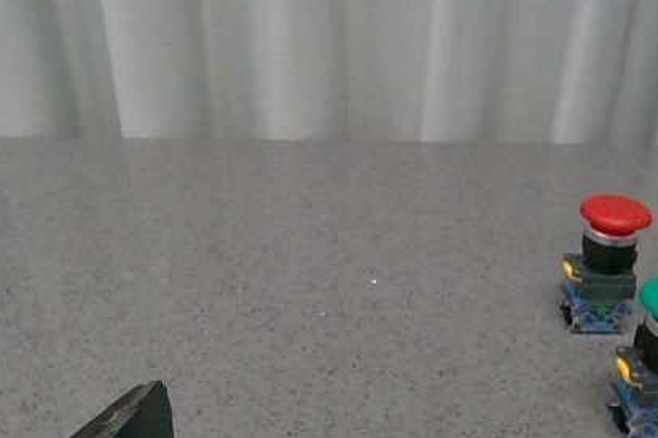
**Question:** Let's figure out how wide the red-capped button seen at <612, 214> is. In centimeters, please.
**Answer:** 3.5 cm

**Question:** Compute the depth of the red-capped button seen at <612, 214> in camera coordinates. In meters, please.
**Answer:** 0.345 m

